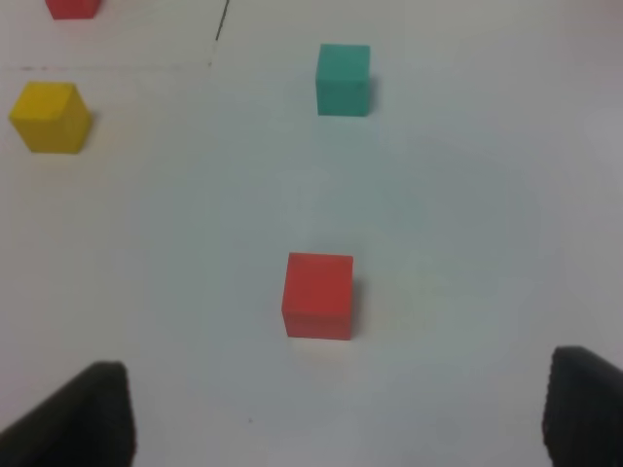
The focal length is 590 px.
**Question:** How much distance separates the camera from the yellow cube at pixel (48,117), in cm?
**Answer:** About 44.8 cm.

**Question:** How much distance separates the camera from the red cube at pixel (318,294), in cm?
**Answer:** About 35.4 cm.

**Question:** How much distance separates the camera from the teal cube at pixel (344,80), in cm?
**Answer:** About 45.8 cm.

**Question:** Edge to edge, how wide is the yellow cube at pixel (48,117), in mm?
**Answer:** About 63 mm.

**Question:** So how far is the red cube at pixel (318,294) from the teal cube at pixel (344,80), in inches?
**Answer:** About 7.4 in.

